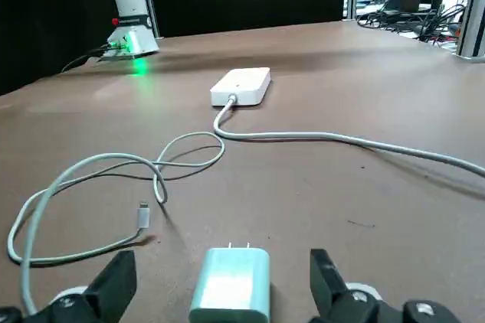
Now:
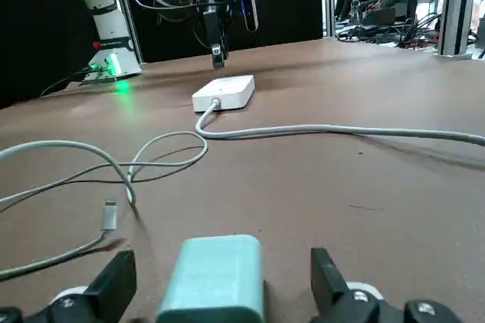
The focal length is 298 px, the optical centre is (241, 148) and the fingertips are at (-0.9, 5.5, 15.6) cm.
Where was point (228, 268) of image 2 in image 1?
[244, 277]
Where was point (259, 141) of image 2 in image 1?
[273, 145]
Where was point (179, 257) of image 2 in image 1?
[205, 263]
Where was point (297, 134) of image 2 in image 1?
[309, 140]
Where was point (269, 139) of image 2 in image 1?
[282, 144]
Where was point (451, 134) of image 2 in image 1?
[449, 159]
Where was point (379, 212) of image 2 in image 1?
[375, 229]
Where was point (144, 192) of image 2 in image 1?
[171, 191]
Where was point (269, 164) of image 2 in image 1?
[281, 171]
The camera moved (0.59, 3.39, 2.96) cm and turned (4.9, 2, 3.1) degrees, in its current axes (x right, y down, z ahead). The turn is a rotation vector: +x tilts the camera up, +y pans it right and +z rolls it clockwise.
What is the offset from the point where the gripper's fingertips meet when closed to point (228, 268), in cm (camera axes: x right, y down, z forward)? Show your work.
Same point in image 1: (244, 277)
Lens distortion: small
Corrected for the turn = (244, 277) rotated by (-4.9, -2, -3.1) degrees = (241, 308)
Parallax in y = 308 − 268 = 40 px
Pixels from centre = 308 − 148 = 160 px
Depth = (focal length × move down − pixels from centre × move ahead) / parallax = (298 × 3.39 − 160 × 2.96) / 40 = (1010.22 − 473.6) / 40 = 536.62 / 40 = 13.4 cm
Right of the camera = (x − centre x) × depth / focal length = (228 − 241) × 13.4 / 298 = -0.6 cm
Down from the camera = (y − centre y) × depth / focal length = (268 − 148) × 13.4 / 298 = 5.4 cm
From the fingertips = (right, down, depth) − fingertips = (-0.6, 5.4, 13.4) − (-0.9, 5.5, 15.6) = (0.3, -0.1, -2.2) cm
Would closing now pinch that exact spot? yes
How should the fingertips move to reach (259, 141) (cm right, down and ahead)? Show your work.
Same point in image 1: (273, 145)
Lens distortion: small
Corrected for the turn = (273, 145) rotated by (-4.9, -2, -3.1) degrees = (263, 169)
Parallax in y = 169 − 141 = 28 px
Pixels from centre = 169 − 148 = 21 px
Depth = (focal length × move down − pixels from centre × move ahead) / parallax = (298 × 3.39 − 21 × 2.96) / 28 = (1010.22 − 62.16) / 28 = 948.06 / 28 = 33.9 cm
Right of the camera = (x − centre x) × depth / focal length = (259 − 241) × 33.9 / 298 = 2.0 cm
Down from the camera = (y − centre y) × depth / focal length = (141 − 148) × 33.9 / 298 = -0.8 cm
From the fingertips = (right, down, depth) − fingertips = (2.0, -0.8, 33.9) − (-0.9, 5.5, 15.6) = (2.9, -6.3, 18.3) cm
Would closing now pinch that exact spot? no
